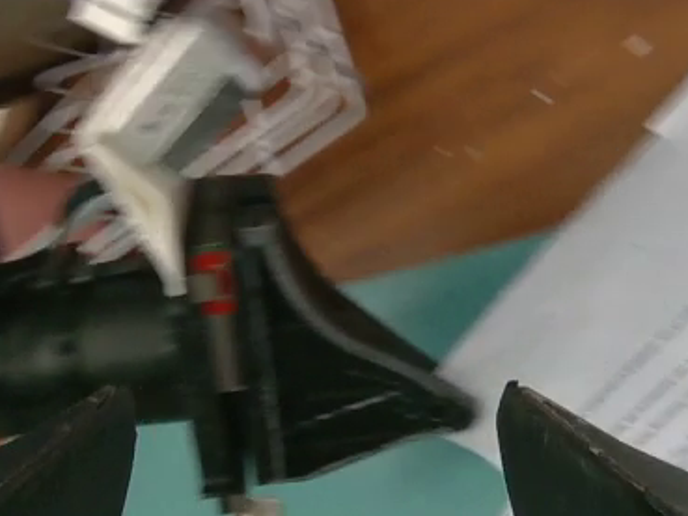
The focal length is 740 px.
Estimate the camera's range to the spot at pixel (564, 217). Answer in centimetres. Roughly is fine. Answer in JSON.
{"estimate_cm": 33}
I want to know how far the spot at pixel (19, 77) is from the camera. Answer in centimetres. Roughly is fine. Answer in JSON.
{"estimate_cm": 45}
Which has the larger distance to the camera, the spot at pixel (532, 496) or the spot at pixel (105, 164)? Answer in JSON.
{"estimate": "spot at pixel (105, 164)"}
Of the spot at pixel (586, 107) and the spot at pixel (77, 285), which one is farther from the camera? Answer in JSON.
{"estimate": "spot at pixel (586, 107)"}
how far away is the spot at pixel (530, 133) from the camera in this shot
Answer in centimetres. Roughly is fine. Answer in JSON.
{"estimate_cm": 34}
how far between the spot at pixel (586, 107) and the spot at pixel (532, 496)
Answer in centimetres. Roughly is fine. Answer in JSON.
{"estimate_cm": 24}
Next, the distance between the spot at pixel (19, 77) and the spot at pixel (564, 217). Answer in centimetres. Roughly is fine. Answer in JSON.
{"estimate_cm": 33}
